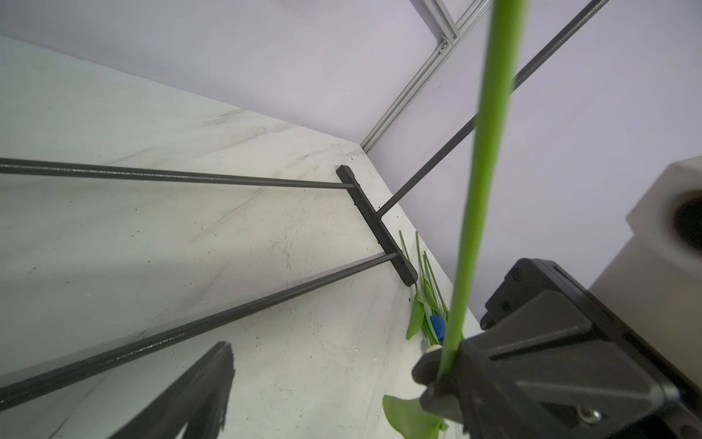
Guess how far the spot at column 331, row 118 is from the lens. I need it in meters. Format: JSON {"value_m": 0.726}
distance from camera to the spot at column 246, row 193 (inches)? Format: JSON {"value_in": 15.7}
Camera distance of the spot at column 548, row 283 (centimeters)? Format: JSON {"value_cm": 13.0}
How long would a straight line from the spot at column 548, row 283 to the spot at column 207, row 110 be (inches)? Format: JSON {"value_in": 21.1}
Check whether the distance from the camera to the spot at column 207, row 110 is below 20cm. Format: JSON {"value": false}
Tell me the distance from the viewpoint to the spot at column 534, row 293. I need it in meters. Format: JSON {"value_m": 0.136}
